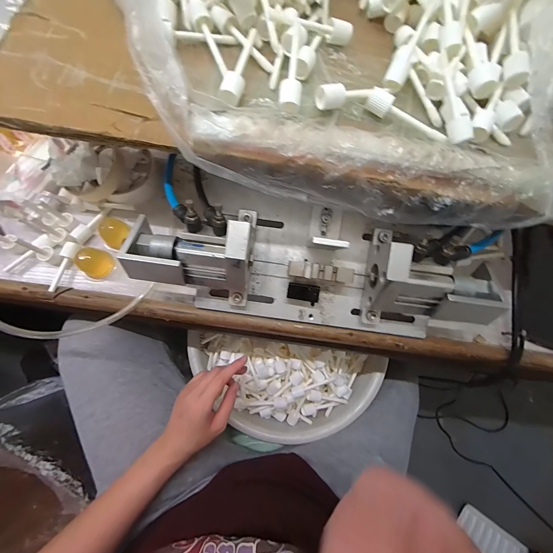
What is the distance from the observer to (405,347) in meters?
0.346

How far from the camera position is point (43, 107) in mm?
256

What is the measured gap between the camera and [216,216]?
0.869 ft

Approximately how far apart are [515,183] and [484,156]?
34 mm

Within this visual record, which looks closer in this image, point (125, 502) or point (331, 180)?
point (331, 180)

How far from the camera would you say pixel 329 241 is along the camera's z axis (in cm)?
27.4

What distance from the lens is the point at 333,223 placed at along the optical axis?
32.8cm

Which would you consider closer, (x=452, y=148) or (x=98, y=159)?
(x=452, y=148)

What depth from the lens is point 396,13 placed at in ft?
0.931

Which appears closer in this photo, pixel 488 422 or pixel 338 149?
pixel 338 149

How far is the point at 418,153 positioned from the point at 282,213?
0.152 metres

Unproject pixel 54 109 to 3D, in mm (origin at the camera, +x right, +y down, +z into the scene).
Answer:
(-202, -152, 256)

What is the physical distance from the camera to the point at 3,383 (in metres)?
1.137

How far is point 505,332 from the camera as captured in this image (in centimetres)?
35.4

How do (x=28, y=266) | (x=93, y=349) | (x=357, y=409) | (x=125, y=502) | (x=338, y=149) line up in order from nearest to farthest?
(x=338, y=149) < (x=125, y=502) < (x=28, y=266) < (x=93, y=349) < (x=357, y=409)

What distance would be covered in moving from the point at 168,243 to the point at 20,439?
0.578 meters

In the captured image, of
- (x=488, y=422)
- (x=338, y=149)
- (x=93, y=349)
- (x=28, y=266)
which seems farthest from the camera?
(x=488, y=422)

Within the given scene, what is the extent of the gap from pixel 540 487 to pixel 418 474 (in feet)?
1.226

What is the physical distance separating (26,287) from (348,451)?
50.1 cm

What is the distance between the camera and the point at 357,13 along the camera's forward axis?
30.6 cm

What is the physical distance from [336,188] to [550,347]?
1.193 ft

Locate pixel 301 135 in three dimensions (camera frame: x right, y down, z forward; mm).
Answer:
(20, -115, 230)

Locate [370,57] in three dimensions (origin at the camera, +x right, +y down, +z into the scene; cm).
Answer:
(9.6, -22.3, 28.7)
